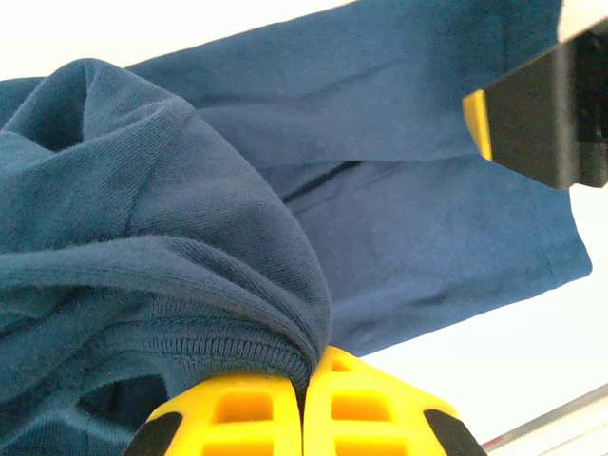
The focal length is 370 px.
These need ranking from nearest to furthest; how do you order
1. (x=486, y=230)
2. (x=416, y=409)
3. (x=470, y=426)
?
(x=416, y=409), (x=486, y=230), (x=470, y=426)

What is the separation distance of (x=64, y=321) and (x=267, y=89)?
0.531ft

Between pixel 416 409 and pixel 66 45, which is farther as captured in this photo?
pixel 66 45

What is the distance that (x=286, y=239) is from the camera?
9.3 cm

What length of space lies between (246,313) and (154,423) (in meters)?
0.026

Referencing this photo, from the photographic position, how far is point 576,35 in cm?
13.3

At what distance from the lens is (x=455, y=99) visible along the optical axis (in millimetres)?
217

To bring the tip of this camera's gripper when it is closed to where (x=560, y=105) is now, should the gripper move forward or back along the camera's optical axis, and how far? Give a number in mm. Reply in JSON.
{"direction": "forward", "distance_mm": 51}

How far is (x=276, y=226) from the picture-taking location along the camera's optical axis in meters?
0.093

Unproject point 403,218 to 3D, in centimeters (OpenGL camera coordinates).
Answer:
(6.6, 0.7, -23.6)

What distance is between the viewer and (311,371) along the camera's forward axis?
76 millimetres

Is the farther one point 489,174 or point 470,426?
point 470,426

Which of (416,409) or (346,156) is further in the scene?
(346,156)

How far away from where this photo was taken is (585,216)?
0.820ft

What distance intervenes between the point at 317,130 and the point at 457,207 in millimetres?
102

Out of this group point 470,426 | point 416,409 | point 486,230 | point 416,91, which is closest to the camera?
point 416,409

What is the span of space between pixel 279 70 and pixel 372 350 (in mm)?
187

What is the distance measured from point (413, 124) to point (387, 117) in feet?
0.055

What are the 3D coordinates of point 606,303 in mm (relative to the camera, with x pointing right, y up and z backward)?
(224, -54, -268)

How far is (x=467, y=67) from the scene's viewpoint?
21.4 cm

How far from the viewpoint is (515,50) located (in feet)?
0.706

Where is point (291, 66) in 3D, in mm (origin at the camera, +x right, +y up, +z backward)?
(-4, 91, -207)

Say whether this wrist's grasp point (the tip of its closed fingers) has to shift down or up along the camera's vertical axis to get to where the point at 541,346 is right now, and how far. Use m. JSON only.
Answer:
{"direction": "down", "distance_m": 0.051}

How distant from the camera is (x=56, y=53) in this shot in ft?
0.642

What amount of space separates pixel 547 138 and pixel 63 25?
24.0cm

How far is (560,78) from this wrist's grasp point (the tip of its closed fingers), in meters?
0.142

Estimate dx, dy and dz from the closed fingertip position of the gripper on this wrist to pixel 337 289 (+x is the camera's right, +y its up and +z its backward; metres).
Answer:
(0.024, -0.003, -0.147)
